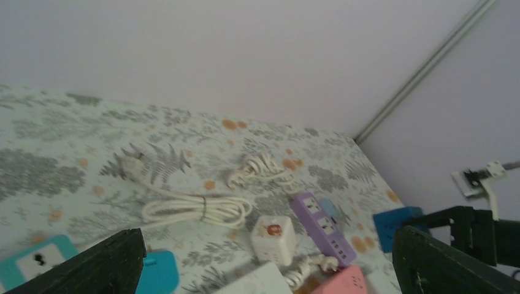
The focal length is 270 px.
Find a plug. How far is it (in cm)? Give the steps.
Position in the image: (273, 236)
Edges: (273, 215), (273, 262)
Span in the image = 262 - 215 = 47 px
Actual span ≈ 7.1 cm
Depth = focal length * actual span / span in the image = 270 * 7.1 / 47 = 40.8 cm
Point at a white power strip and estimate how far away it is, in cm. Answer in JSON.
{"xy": [264, 281], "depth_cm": 38.5}
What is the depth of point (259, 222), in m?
0.438
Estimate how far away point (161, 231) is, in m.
0.398
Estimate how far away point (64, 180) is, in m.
0.383
